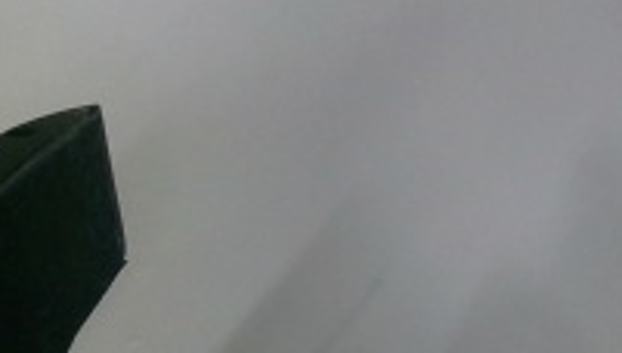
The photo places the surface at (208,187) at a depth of 0.147 m.
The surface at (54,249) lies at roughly 0.083 m from the camera.
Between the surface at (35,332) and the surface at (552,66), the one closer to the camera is the surface at (35,332).
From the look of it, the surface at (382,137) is 0.146 m from the camera.
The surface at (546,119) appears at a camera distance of 0.142 m.
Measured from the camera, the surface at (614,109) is 0.141 m away.
